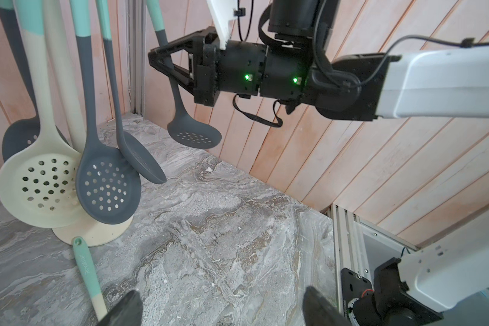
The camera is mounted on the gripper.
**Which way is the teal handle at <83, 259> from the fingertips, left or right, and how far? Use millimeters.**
Looks like 225 millimeters to the left.

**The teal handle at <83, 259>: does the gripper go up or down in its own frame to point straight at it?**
You'd move down.

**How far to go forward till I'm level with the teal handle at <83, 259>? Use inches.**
6.9 inches from the fingertips.

